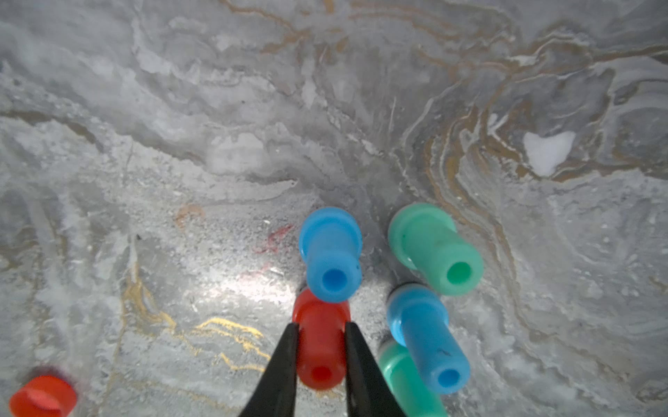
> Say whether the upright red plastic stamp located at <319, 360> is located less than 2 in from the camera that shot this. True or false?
False.
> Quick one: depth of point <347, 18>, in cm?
Roughly 8.5 cm.
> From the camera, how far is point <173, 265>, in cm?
Roughly 10.9 cm.
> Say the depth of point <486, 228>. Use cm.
Roughly 10.7 cm.
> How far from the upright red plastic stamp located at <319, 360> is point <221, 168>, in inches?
Roughly 3.1 in.
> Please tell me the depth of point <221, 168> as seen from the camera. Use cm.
Roughly 9.8 cm.
